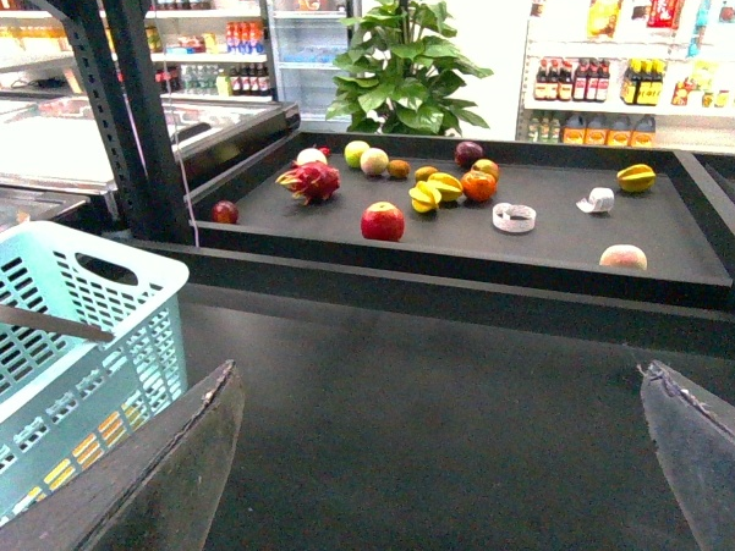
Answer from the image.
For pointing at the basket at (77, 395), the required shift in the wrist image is down.
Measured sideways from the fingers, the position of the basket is 27 cm to the left.
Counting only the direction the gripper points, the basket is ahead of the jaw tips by 21 cm.
